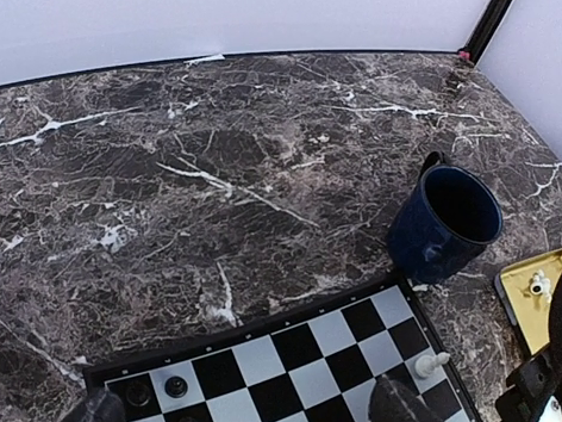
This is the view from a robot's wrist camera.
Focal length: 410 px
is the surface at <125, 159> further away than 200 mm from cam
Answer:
yes
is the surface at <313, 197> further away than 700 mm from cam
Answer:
no
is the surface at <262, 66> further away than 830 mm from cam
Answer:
no
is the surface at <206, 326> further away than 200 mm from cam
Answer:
yes
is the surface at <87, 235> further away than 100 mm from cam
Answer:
yes
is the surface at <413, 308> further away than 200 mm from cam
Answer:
yes
